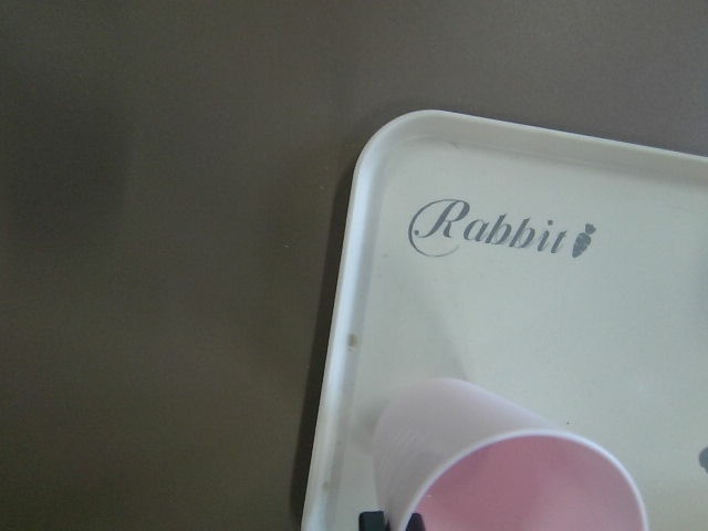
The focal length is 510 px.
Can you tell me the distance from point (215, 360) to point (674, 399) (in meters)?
0.219

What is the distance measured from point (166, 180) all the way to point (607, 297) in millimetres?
210

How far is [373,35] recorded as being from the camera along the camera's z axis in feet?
0.756

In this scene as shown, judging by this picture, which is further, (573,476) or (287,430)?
(287,430)

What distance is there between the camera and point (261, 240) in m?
0.230

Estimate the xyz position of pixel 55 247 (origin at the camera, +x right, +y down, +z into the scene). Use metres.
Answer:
(-0.130, -0.009, 0.223)

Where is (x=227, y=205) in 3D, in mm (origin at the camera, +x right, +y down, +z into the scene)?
(-56, -28, 229)

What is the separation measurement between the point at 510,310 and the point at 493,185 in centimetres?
5.8

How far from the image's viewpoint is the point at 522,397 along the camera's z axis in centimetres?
24.2

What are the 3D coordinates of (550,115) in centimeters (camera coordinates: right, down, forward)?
(9.1, -7.1, 23.9)

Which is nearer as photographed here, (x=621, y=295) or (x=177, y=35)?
(x=177, y=35)

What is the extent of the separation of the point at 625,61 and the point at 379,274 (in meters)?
0.153

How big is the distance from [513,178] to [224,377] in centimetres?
16.0

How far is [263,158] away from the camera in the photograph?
0.751ft

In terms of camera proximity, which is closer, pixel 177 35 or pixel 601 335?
pixel 177 35

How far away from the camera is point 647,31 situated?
9.50 inches

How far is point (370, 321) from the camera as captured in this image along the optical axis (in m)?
0.234

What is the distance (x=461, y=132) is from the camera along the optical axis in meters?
0.229

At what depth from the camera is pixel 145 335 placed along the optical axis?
22.8 centimetres

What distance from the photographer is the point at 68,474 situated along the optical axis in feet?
0.746

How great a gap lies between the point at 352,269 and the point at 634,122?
0.495 ft
